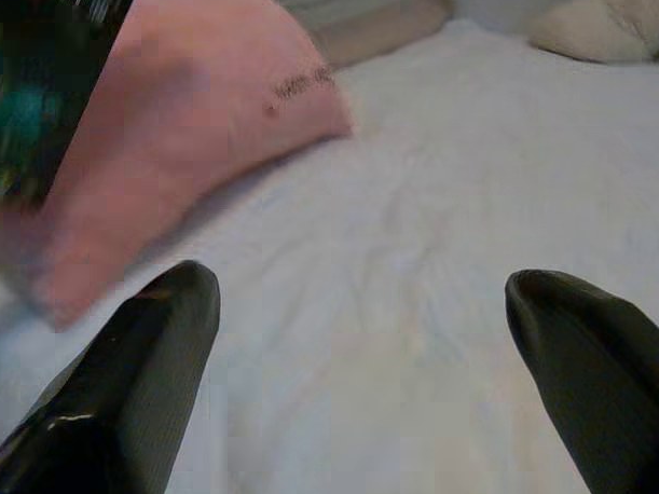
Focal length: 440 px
[request] is the camera less than 30cm away from the surface at (333,86)
[reply] No
[request] If you measured from the camera, would the surface at (458,55) or the surface at (115,286) be closer? Tell me briefly.
[reply] Should be the surface at (115,286).
[request] farther from camera: the surface at (161,163) than the surface at (588,449)?
[reply] Yes
[request] Work out which of the surface at (106,345) and the surface at (211,318) is closer to the camera. Tell me briefly.
[reply] Closer: the surface at (106,345)
